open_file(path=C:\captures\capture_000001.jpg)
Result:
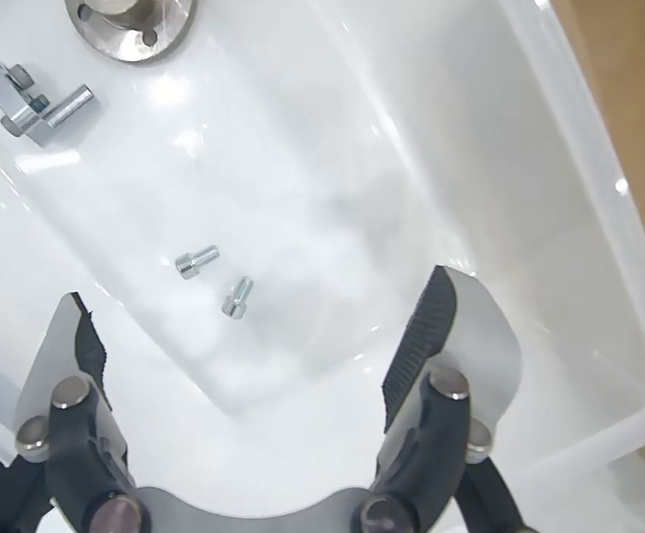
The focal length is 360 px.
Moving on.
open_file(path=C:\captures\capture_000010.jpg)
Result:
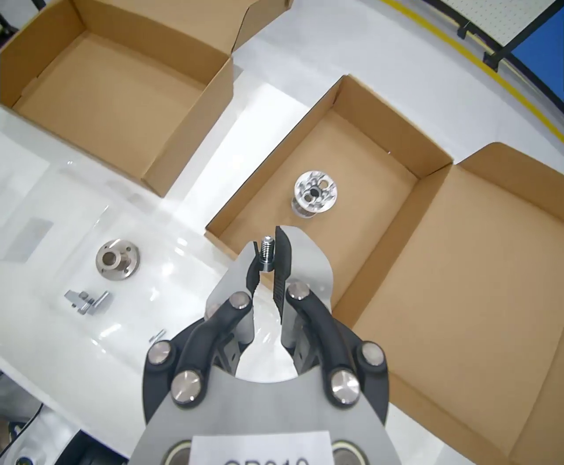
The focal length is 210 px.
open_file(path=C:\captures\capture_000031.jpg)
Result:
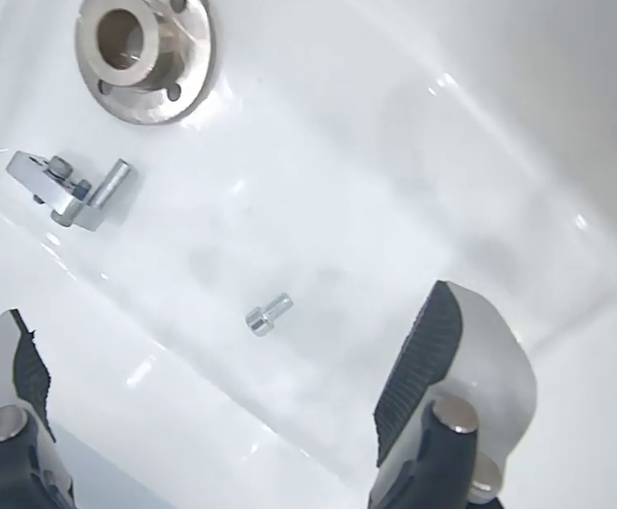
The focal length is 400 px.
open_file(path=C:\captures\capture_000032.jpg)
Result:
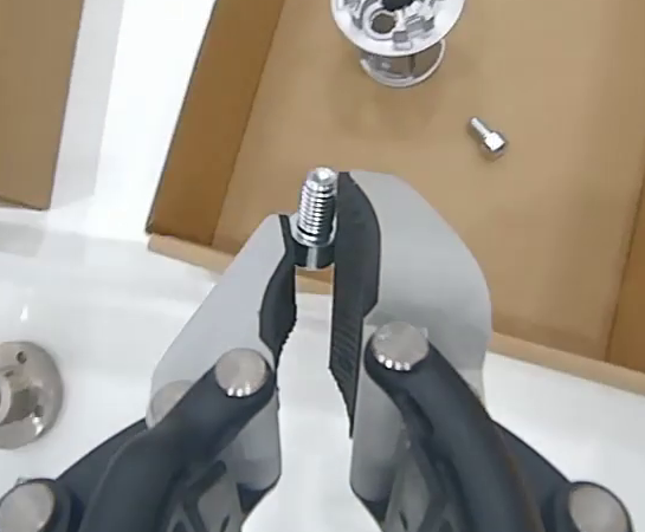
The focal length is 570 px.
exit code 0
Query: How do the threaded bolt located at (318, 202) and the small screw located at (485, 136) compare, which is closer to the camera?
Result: The threaded bolt.
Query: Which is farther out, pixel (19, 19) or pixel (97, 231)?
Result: Pixel (97, 231).
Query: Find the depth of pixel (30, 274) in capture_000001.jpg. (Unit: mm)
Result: 184 millimetres.
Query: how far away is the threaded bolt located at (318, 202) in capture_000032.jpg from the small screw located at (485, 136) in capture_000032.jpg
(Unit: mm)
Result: 177 millimetres.
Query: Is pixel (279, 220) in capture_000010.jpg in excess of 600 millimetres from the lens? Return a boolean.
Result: False
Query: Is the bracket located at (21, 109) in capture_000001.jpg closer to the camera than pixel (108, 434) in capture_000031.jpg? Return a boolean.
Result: True
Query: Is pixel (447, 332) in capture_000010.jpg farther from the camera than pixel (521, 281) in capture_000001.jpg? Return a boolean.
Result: True
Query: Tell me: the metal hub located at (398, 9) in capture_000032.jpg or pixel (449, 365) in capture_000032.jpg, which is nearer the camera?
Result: Pixel (449, 365) in capture_000032.jpg.
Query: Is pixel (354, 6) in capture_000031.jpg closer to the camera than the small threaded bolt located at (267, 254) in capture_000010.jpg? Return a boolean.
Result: False
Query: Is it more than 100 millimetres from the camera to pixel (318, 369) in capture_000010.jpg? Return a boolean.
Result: False
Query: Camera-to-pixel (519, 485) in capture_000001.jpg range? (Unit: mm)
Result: 268 millimetres.
